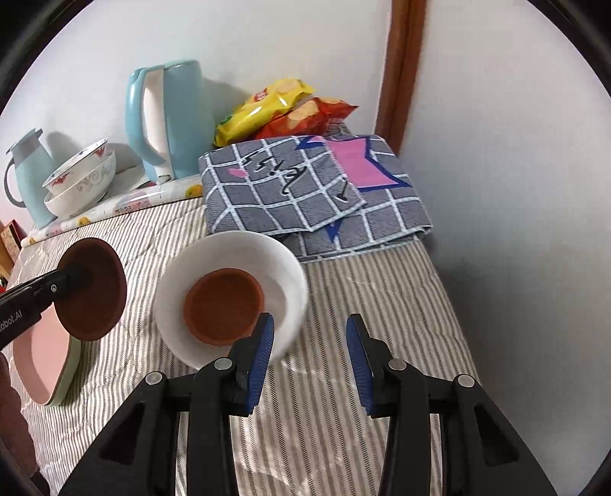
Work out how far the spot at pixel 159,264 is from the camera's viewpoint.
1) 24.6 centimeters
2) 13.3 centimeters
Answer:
1
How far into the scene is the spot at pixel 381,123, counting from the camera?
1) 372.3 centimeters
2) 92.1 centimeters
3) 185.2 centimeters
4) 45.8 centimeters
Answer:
4
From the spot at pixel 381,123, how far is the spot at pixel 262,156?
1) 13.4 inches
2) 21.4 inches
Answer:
1
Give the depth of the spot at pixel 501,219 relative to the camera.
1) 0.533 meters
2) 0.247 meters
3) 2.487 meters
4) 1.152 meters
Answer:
2
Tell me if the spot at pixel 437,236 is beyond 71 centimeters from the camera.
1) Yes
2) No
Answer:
2
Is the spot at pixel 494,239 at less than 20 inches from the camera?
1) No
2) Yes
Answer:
2
